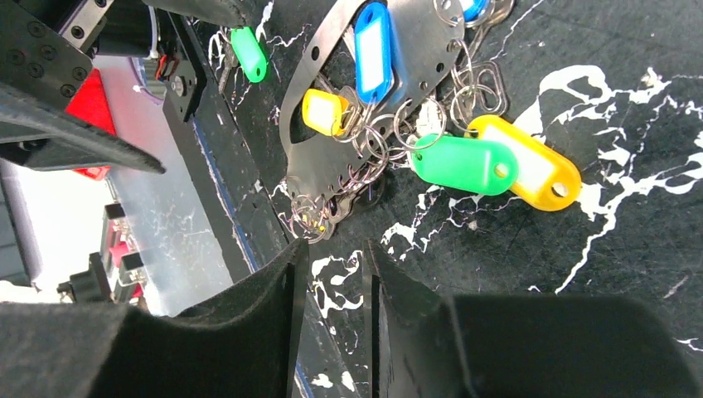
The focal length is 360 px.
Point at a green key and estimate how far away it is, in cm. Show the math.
Position in the image: (469, 165)
Opposite edges: (460, 189), (470, 138)
Size in pixels = √((470 − 460)² + (189 − 138)²) = 52 px
True size ≈ 2.2 cm
Depth = focal length × true size / size in pixels = 360 × 2.2 / 52 = 15.2 cm
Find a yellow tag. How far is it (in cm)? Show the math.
Position in the image: (326, 105)
Opposite edges: (320, 131), (327, 93)
Size in pixels = √((327 − 320)² + (131 − 93)²) = 39 px
True size ≈ 2.1 cm
Depth = focal length × true size / size in pixels = 360 × 2.1 / 39 = 19.4 cm
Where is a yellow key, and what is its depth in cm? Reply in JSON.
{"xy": [548, 182], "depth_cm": 13.1}
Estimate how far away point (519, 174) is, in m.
0.14
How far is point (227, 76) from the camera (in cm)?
29.0
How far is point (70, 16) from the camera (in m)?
0.17
